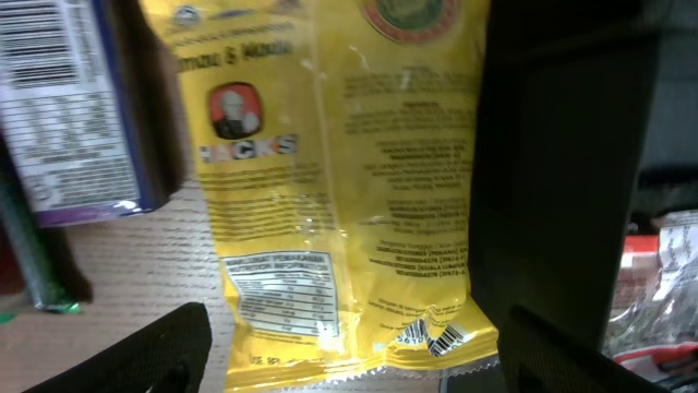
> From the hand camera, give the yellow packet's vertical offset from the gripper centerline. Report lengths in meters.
Viewed through the wrist-mounted camera, the yellow packet is displaced vertically from the gripper's boresight by 0.057m up.
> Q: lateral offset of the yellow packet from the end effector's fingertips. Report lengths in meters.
The side offset from the fingertips to the yellow packet works out to 0.005m left.
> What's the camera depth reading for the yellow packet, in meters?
Along the camera's viewing axis, the yellow packet is 0.098m out.
